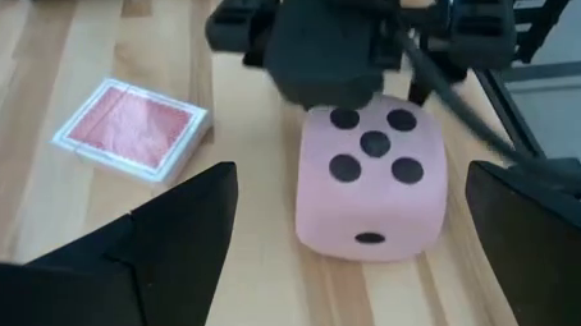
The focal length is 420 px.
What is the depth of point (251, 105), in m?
0.340
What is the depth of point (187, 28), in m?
0.392
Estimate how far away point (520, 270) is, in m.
0.084
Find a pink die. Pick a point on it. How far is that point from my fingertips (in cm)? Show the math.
Where the fingertips would meet: pixel (359, 181), depth ≈ 11.0 cm
Pink die: pixel (373, 179), depth ≈ 21.3 cm
Ahead = object depth − fingertip depth = 21.3 − 11.0 = 10.3 cm
Right of the fingertips ≈ 1.6 cm
Down from the fingertips ≈ 1.7 cm
Distance = √(ahead² + right² + down²) = √(10.3² + 1.6² + 1.7²) = 10.6 cm
